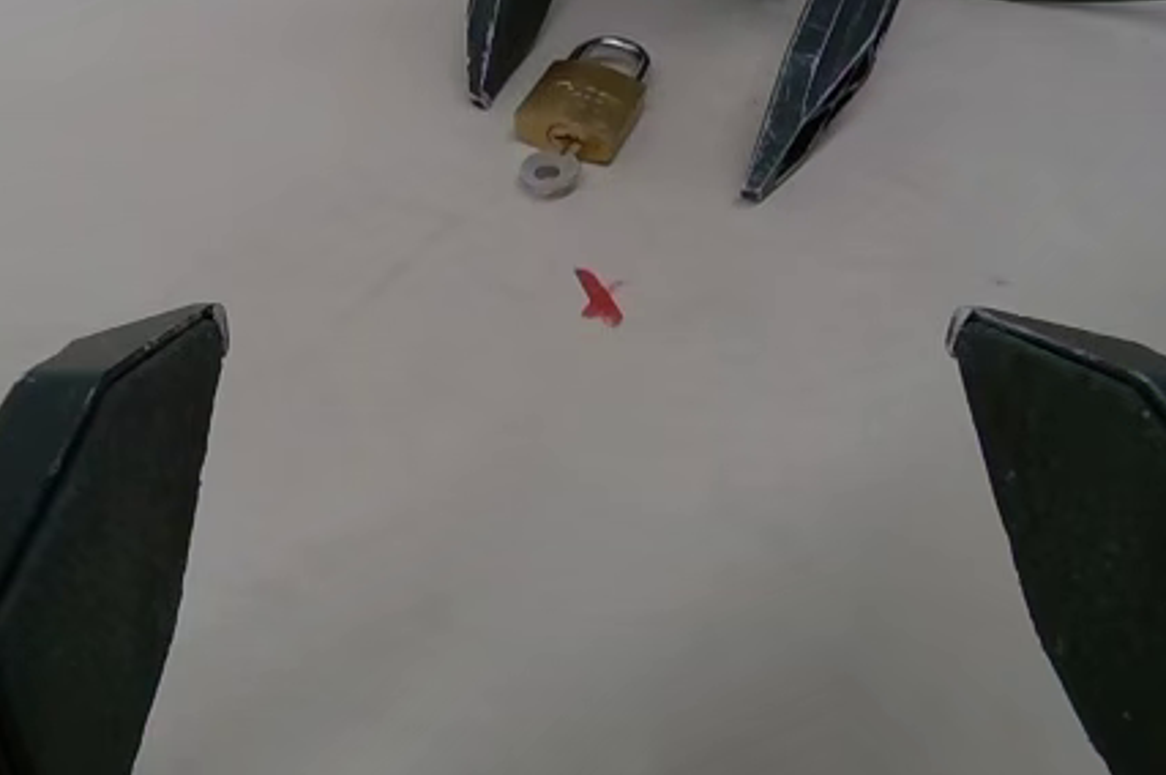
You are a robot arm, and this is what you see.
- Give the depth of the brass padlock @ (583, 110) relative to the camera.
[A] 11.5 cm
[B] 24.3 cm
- [B] 24.3 cm
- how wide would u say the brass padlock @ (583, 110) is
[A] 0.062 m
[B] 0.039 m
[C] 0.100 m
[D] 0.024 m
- [D] 0.024 m
